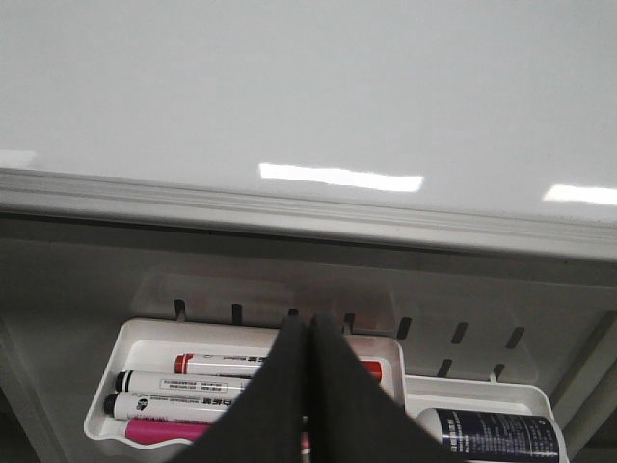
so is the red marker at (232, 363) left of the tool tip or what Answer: Yep
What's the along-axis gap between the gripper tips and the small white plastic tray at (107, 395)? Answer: 15 cm
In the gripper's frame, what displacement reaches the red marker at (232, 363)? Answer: 5 cm left / 14 cm down / 18 cm forward
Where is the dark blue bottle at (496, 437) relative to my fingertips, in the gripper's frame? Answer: 13 cm right / 18 cm down / 15 cm forward
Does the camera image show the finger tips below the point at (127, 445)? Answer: Nope
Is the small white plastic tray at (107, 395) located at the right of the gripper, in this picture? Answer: Nope
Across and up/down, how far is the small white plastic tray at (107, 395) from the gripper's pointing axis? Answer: 13 cm left / 14 cm down
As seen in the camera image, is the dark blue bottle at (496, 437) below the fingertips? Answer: Yep
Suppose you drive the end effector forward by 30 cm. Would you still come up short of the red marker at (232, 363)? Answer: Nope
